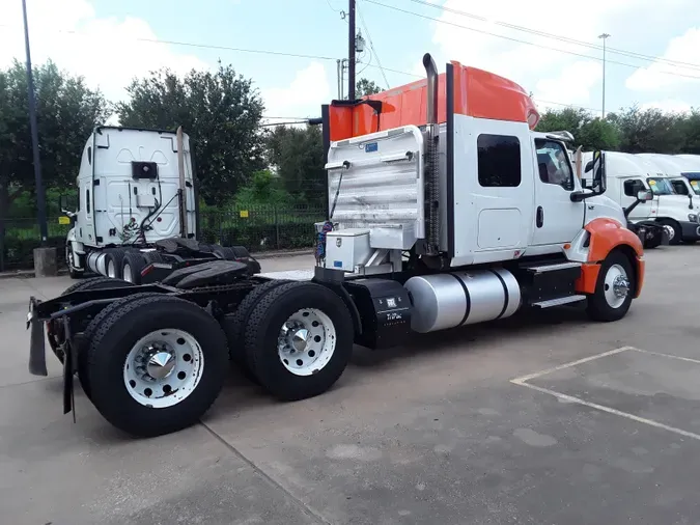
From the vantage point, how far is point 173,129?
19.3 m

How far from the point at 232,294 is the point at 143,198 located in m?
7.51

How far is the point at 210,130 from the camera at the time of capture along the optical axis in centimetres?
1956

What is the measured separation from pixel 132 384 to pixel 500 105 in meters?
5.05

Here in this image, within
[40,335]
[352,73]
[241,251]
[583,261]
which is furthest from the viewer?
[352,73]

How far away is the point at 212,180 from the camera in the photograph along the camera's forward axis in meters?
19.9

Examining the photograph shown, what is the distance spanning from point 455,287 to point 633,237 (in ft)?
11.4

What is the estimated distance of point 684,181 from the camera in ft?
70.3

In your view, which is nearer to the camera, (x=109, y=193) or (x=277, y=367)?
(x=277, y=367)

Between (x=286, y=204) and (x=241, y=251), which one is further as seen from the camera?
(x=286, y=204)

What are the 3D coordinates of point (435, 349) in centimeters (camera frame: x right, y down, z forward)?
(104, 106, 704)

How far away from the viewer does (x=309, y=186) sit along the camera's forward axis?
23.7 m

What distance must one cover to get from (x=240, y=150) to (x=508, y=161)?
47.7ft

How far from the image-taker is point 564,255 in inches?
318

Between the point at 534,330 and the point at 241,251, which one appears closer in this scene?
the point at 534,330

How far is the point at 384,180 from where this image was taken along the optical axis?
22.4ft

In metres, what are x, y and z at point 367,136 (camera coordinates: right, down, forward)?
(0.22, -1.55, 7.05)

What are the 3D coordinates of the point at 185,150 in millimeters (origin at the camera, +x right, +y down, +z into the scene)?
(-3598, -2433, 12539)

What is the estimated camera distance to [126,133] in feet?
39.0

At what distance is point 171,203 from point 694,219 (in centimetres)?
1787

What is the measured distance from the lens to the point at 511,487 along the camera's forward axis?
3604mm

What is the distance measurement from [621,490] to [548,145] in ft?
16.7

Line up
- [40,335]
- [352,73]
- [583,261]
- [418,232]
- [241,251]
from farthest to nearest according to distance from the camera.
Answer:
1. [352,73]
2. [241,251]
3. [583,261]
4. [418,232]
5. [40,335]
